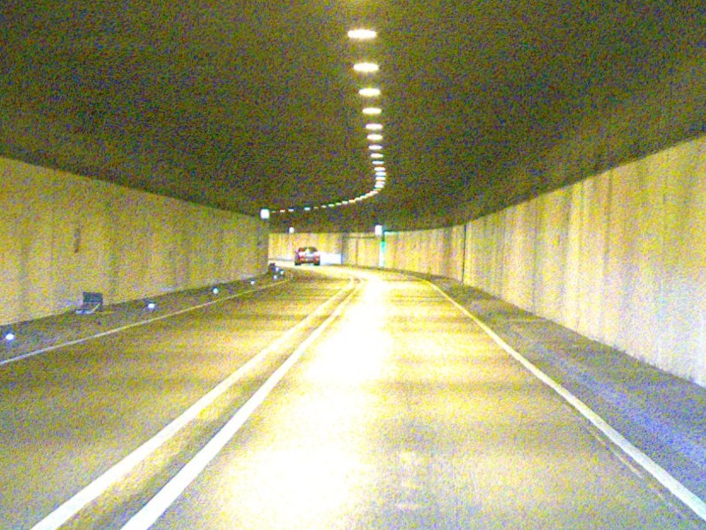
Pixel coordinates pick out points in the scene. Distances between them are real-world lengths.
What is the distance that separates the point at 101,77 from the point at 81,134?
3146 mm

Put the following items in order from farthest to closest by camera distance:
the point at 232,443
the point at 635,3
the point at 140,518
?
the point at 635,3, the point at 232,443, the point at 140,518

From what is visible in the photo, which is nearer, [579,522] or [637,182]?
[579,522]

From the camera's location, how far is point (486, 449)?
23.6 m

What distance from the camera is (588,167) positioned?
57172mm

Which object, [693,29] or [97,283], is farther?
[97,283]

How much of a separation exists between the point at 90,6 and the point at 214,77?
1697 centimetres

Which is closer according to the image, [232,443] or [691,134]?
[232,443]

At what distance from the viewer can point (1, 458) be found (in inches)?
828

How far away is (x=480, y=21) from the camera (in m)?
42.6

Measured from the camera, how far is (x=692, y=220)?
34883 millimetres

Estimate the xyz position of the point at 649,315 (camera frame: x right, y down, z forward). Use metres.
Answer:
(4.08, 0.69, 40.49)

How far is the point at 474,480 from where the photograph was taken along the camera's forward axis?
20.1 meters

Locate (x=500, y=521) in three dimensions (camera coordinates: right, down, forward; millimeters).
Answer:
(856, 1481, 17109)

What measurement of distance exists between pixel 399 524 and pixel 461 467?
4.65m

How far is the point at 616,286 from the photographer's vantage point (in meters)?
47.3

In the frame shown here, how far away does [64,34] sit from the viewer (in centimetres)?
4849

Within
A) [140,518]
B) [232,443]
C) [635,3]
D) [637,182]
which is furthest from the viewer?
[637,182]

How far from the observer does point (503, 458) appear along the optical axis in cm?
2242

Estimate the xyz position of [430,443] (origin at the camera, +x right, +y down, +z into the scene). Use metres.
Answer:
(0.63, 1.45, 24.03)

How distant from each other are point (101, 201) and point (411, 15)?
1800 cm

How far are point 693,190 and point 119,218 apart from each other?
2848cm

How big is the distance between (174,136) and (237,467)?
178 ft
